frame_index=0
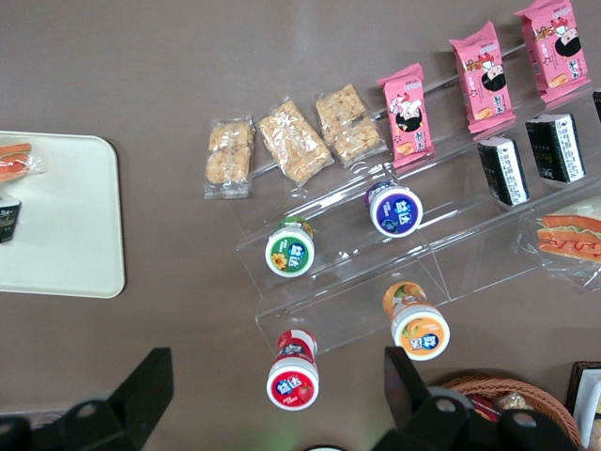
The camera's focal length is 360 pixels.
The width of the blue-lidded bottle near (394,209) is 2.2 inches.
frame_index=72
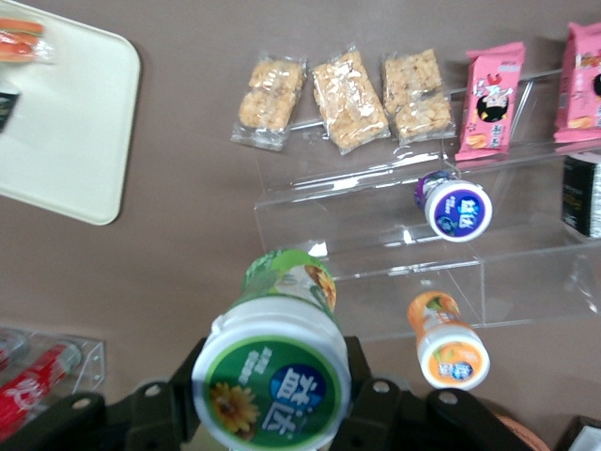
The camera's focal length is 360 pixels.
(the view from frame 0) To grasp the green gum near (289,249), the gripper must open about 2.1 inches.
